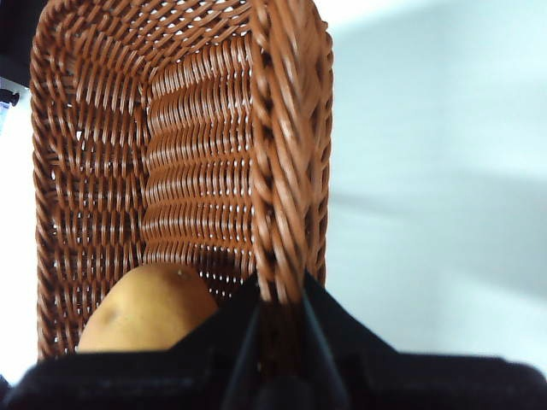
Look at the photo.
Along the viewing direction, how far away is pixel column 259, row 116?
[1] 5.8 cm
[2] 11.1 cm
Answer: 2
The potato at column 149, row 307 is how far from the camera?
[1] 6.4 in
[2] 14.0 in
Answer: 1
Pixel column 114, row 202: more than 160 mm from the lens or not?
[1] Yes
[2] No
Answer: 1
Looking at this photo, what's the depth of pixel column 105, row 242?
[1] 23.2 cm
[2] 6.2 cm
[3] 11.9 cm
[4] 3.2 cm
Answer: 1
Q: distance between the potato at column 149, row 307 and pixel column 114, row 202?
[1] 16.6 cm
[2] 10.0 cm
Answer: 2
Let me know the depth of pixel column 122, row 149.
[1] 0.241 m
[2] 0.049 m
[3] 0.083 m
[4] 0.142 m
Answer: 1
